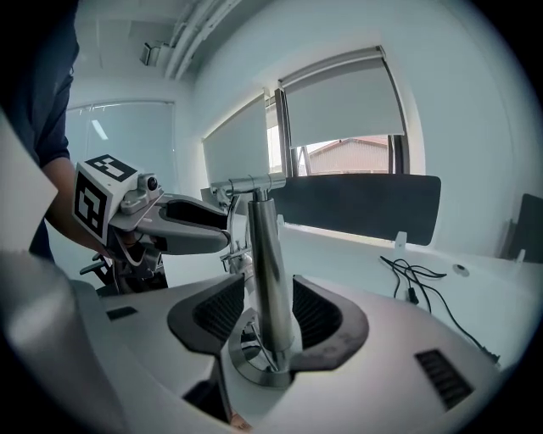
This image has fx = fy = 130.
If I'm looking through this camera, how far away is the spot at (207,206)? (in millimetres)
167mm.
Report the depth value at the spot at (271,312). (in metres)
0.10m.
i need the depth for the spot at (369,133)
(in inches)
21in.
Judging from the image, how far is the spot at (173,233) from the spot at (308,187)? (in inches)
22in.
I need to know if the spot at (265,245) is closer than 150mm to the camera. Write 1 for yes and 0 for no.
1
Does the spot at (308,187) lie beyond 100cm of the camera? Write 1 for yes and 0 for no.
0
